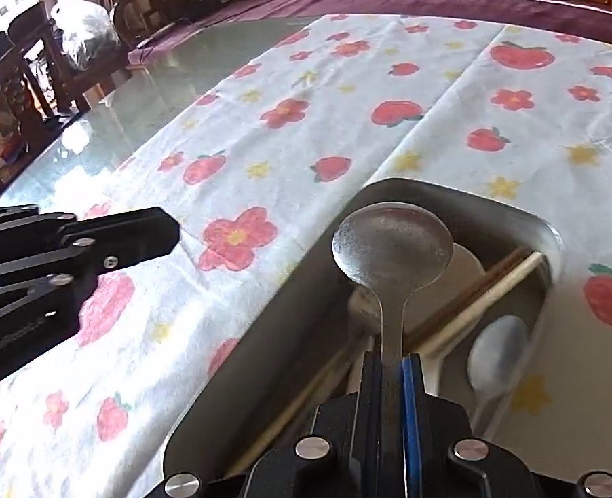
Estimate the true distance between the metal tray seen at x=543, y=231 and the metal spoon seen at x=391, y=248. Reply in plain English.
I'd say 98mm.
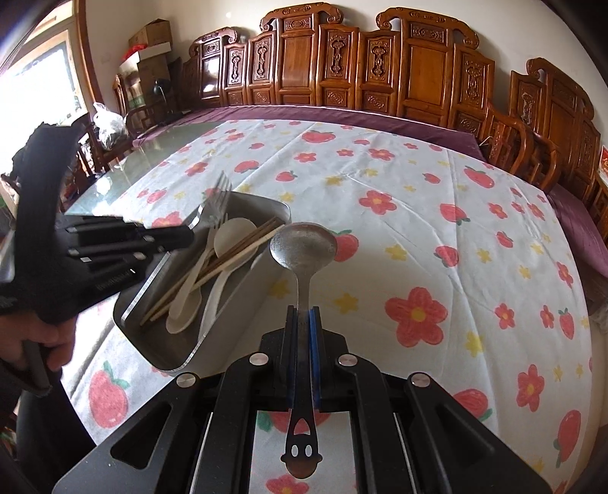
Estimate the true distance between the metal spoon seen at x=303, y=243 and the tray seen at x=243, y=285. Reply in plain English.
I'd say 73mm.
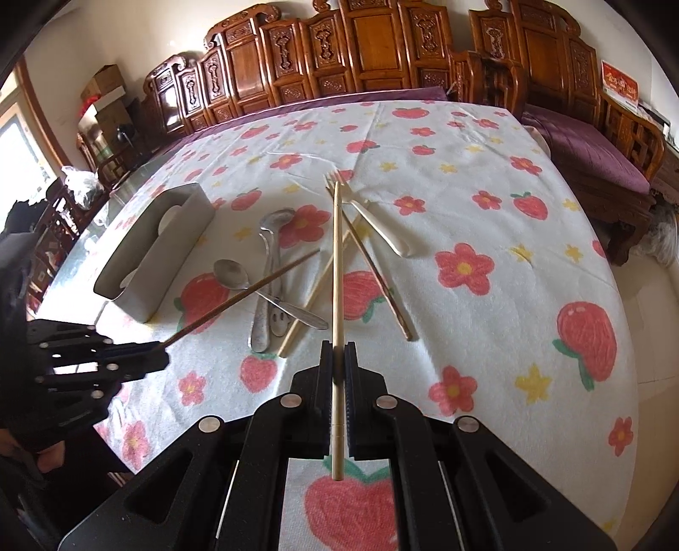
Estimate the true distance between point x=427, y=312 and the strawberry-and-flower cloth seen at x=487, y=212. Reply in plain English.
I'd say 144mm.
